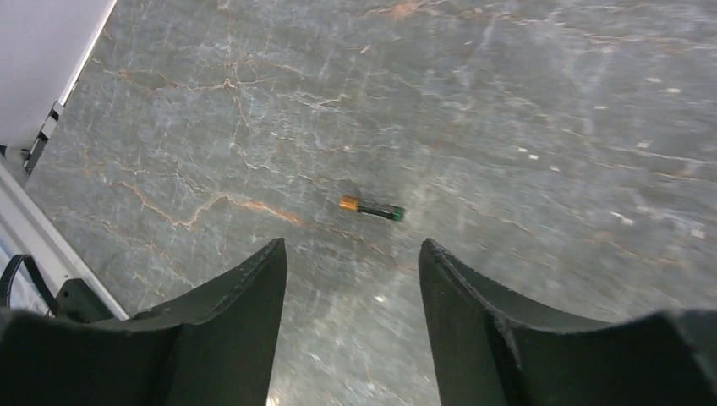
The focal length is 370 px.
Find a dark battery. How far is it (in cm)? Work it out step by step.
Position in the image: (384, 211)
Endpoints: (340, 200), (402, 214)
Size in the image = √((402 - 340)² + (214 - 200)²) = 64 px
Real size ≈ 4.3 cm
Depth = focal length · real size / size in the image = 370 · 4.3 / 64 = 24.9 cm
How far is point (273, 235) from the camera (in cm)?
27.7
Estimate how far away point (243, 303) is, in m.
0.090
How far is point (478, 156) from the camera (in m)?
0.230
